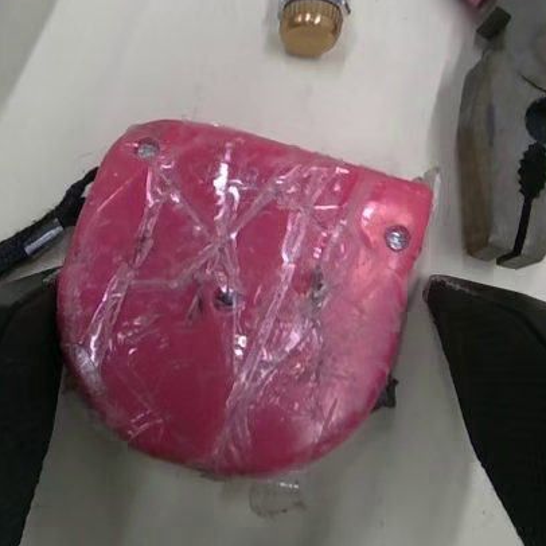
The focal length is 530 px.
Input: Planning a pinch grasp on the pink tape measure: how wide is it?
Output: About 0.056 m
